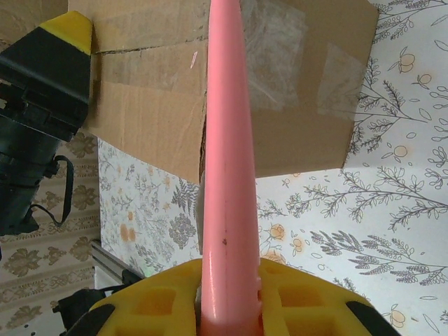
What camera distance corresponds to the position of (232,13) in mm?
91

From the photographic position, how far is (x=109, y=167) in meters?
0.640

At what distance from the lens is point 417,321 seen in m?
0.209

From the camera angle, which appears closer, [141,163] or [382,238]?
[382,238]

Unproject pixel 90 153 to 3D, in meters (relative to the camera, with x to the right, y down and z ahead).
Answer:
(-0.373, -0.039, 0.749)

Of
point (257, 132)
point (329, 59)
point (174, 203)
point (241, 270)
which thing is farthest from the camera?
point (174, 203)

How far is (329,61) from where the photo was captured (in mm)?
191

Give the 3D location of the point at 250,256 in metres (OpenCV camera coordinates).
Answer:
(0.006, 0.022, 0.067)

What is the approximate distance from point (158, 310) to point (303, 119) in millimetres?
152

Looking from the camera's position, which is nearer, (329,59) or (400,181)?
(329,59)

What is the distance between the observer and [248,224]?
69mm

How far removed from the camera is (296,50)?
0.165 metres

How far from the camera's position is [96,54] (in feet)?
0.713

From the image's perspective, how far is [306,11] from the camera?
0.162 meters

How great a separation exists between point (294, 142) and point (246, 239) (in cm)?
13.1

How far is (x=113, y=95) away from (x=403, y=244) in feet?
0.827

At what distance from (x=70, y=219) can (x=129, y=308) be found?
0.767 metres
